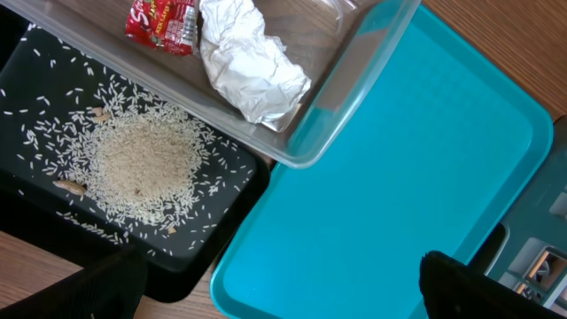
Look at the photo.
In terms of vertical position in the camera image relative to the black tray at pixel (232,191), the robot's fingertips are further down.
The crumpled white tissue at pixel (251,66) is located 19 centimeters from the end effector's fingertips.
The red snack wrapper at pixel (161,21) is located 25 centimeters from the end effector's fingertips.
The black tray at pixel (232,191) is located 23 centimeters from the end effector's fingertips.
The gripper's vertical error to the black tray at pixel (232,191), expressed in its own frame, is 10 centimeters down.
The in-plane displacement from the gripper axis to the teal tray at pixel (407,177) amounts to 15 centimeters right and 11 centimeters down.
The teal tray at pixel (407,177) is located 31 centimeters from the end effector's fingertips.
